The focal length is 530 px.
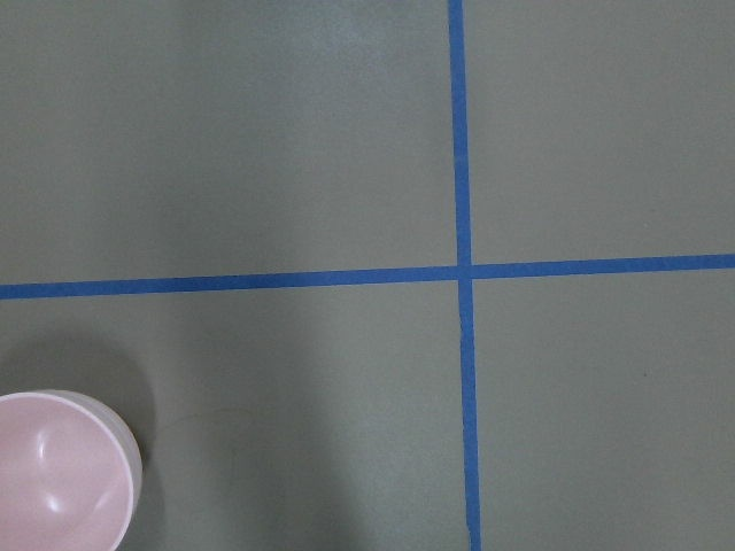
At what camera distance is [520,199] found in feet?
1.224

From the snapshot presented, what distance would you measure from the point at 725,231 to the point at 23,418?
19.66 inches

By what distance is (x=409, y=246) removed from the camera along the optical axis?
374 millimetres

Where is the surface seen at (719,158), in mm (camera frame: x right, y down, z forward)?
(249, -81, 373)

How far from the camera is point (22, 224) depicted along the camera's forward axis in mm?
370

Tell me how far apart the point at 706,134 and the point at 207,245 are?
360 mm

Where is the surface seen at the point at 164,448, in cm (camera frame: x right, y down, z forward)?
(-14.5, 12.5, 37.9)

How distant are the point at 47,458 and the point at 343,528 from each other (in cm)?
21.4

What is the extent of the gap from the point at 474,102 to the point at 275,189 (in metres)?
0.152

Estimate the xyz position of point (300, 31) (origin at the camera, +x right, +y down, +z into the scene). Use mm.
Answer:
(-46, -167, 365)

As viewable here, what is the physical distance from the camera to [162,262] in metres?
0.372

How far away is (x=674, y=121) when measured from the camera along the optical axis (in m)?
0.371

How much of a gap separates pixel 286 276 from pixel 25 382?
7.92 inches

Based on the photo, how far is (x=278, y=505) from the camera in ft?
1.256

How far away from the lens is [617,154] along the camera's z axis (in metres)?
0.372

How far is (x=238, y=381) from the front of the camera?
0.378 metres

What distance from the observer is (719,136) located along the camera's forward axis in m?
0.372

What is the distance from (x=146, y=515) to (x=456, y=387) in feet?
0.794
